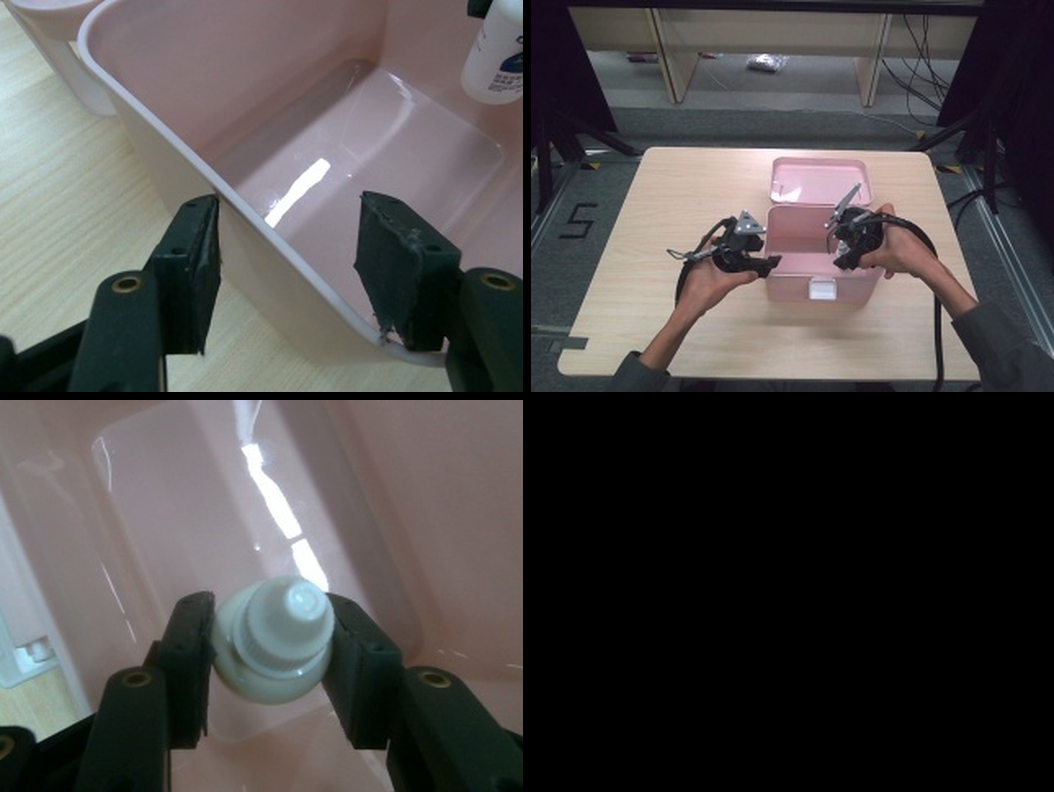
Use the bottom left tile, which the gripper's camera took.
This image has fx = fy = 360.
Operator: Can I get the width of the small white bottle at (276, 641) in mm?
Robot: I'd say 28 mm.
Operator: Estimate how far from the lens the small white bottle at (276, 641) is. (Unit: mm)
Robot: I'd estimate 75 mm.
